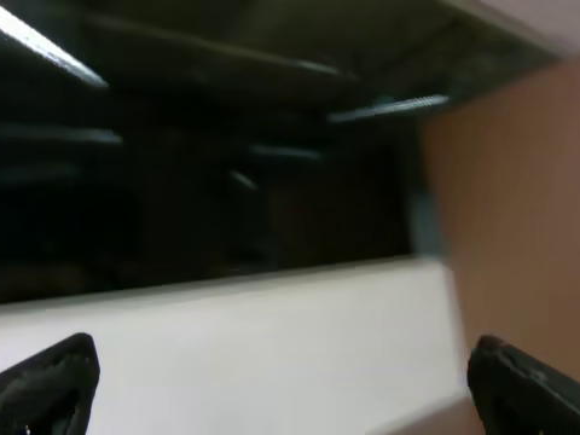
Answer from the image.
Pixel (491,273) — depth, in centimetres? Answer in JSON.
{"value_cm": 101.4}
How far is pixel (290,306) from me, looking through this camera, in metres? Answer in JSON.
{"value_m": 0.795}
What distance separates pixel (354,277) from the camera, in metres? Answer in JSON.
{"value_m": 0.916}
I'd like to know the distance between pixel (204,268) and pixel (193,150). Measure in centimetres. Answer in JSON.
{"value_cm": 25.5}
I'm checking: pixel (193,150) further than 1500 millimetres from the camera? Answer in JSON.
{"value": false}
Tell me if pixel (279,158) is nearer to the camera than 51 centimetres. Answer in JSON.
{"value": false}
